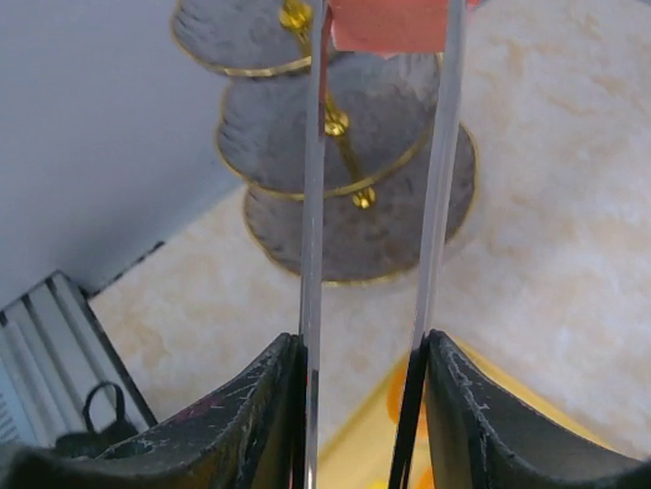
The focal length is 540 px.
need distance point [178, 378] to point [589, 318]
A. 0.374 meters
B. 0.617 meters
A
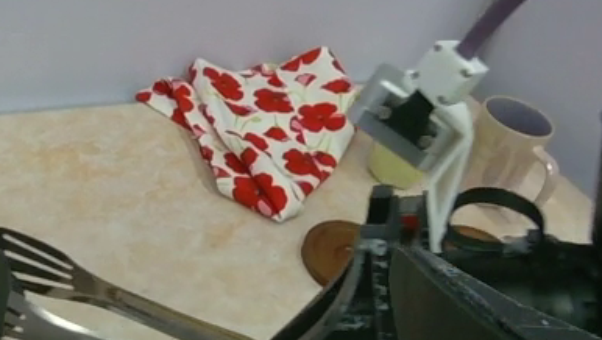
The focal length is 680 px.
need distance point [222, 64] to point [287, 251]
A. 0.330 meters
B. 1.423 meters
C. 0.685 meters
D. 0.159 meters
A
